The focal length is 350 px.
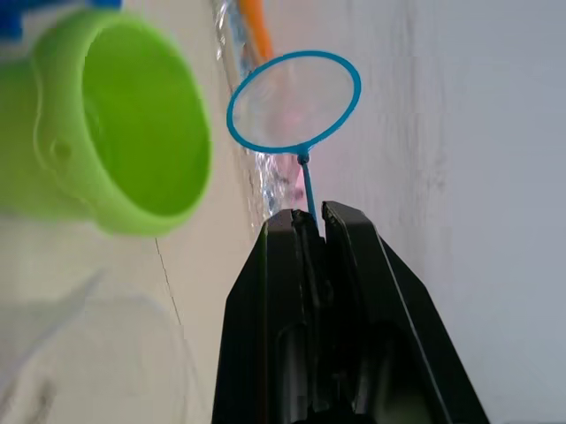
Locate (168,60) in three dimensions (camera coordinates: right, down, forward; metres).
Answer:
(-0.063, -0.081, 0.188)

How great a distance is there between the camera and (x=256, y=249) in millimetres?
73

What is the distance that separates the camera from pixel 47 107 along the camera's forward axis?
0.408ft

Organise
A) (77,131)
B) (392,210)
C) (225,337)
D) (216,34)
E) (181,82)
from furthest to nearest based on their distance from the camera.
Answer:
(392,210), (216,34), (181,82), (77,131), (225,337)

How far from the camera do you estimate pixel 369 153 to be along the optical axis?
1.956 feet

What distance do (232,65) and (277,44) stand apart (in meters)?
0.119

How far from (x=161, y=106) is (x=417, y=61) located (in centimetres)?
44.3

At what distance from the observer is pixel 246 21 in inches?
17.88

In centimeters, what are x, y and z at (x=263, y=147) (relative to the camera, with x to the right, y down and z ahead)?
(-1.0, -3.1, 17.7)

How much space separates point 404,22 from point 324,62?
39.0 centimetres

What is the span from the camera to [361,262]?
0.213ft

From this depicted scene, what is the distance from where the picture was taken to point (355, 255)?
0.217 ft

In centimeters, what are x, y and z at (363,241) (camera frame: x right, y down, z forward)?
(1.6, 0.6, 6.9)

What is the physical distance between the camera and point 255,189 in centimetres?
47.1

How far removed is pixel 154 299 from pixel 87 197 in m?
0.174

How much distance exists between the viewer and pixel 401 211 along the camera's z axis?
61.9 cm

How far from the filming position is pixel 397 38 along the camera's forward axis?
1.667 ft

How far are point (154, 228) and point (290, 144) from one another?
7.7 cm

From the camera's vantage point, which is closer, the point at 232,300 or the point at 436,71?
the point at 232,300

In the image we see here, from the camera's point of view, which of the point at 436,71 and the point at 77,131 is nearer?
the point at 77,131

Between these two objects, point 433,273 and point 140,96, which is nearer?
point 140,96

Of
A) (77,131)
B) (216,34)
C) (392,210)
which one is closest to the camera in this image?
(77,131)

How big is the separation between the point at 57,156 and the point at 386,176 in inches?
21.42
